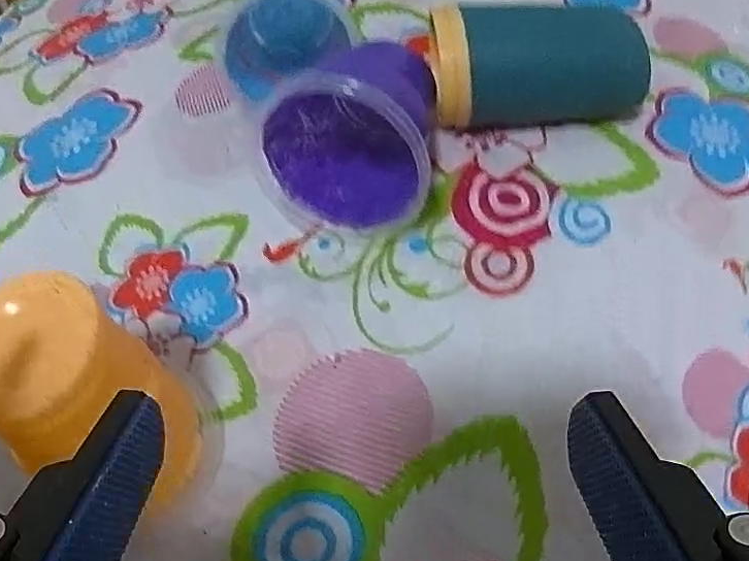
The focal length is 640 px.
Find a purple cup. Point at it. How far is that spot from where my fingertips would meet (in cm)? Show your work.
Where the fingertips would meet: at (369, 408), depth ≈ 12.9 cm
Purple cup: at (349, 126), depth ≈ 32.2 cm
Ahead = object depth - fingertip depth = 32.2 - 12.9 = 19.3 cm
Right of the fingertips ≈ -0.9 cm
Down from the fingertips ≈ -9.1 cm
Straight-line distance = √(ahead² + right² + down²) = √(19.3² + (-0.9)² + (-9.1)²) = 21.4 cm
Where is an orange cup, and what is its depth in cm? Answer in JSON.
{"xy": [39, 363], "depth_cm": 16.2}
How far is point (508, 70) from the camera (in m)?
0.290
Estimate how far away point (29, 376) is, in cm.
15.9
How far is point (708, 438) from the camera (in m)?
0.203
